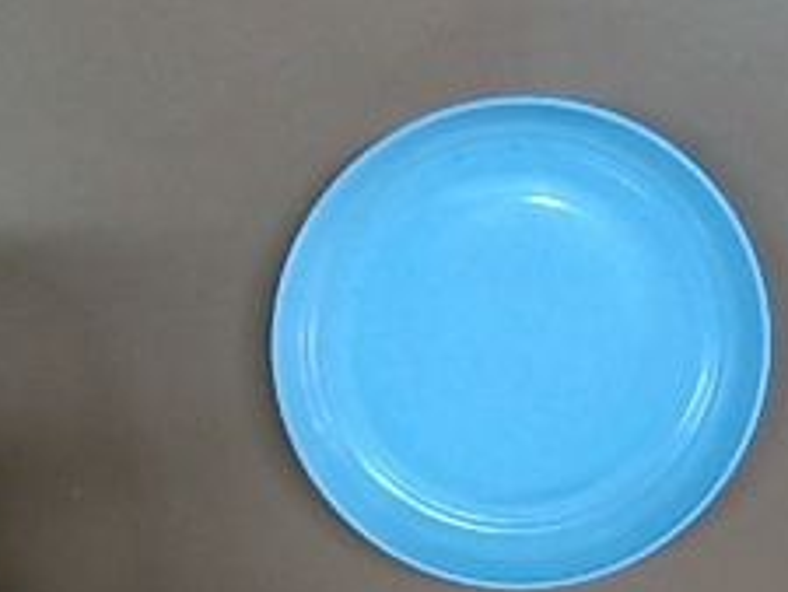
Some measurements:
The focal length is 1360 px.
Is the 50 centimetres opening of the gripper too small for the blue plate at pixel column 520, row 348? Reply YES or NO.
NO
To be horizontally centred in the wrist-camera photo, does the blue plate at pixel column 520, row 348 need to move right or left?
left
